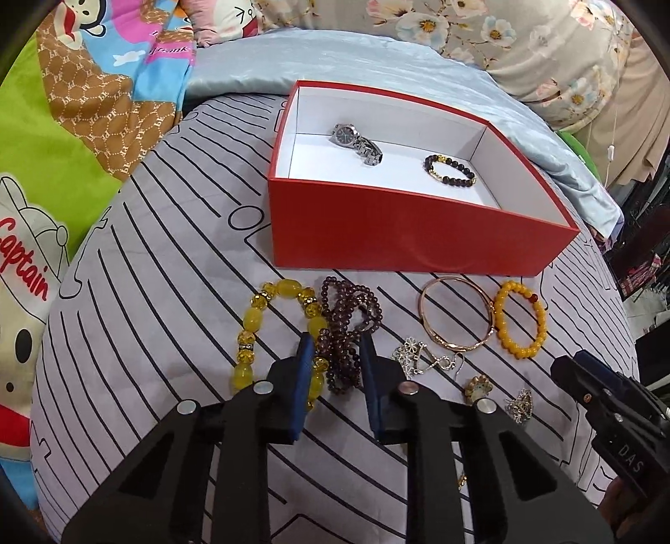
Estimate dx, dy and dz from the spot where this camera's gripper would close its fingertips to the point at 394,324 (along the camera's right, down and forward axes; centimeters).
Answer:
(3.5, -0.4, 1.8)

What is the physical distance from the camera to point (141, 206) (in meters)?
0.165

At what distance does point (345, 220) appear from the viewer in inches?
4.87

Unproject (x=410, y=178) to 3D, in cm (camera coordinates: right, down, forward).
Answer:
(7.3, -9.0, 23.1)

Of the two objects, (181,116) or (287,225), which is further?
(181,116)

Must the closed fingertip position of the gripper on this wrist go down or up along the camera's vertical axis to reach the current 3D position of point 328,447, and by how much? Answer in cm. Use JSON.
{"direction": "down", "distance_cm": 5.2}

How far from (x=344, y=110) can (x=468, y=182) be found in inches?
6.02

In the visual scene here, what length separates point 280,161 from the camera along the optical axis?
130 millimetres

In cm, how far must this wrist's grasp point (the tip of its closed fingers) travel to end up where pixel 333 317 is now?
1.5

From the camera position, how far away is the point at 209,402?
4.25 inches

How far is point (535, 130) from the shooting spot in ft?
1.544

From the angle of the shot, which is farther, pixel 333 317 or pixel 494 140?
pixel 494 140

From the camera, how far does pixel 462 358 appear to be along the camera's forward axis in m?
0.141

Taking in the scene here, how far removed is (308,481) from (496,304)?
167mm

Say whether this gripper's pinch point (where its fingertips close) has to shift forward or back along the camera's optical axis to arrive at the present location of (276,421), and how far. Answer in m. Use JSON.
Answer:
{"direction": "back", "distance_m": 0.067}

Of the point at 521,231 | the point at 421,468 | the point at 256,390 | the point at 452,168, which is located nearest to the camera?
the point at 421,468

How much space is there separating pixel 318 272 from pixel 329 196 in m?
0.060

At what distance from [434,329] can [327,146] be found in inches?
7.91

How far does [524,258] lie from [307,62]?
46.5cm

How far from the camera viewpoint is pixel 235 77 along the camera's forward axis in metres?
0.281

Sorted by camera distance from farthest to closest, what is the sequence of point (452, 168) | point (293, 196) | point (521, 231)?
1. point (452, 168)
2. point (521, 231)
3. point (293, 196)

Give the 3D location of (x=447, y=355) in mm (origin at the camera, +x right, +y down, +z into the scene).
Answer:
(69, 51, 141)

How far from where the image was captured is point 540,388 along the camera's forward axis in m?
0.131

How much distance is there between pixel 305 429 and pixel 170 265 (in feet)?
0.420

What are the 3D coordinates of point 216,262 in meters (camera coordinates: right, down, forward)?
(-0.075, -0.006, 0.151)

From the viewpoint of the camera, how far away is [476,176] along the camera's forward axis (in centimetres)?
26.3
